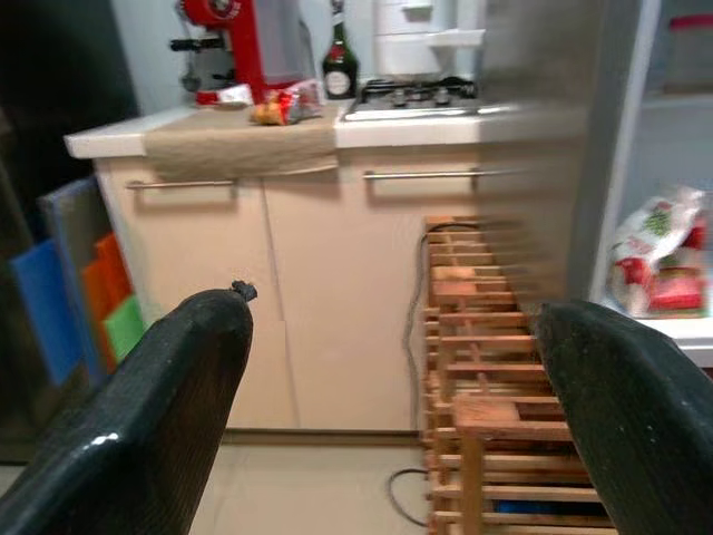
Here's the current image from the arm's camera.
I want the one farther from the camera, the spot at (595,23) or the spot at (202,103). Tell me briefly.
That would be the spot at (202,103).

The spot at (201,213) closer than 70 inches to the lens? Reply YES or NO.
YES

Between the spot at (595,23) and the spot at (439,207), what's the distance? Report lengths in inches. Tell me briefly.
Roughly 20.1 inches.

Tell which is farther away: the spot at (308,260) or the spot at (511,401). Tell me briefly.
The spot at (308,260) is more distant.

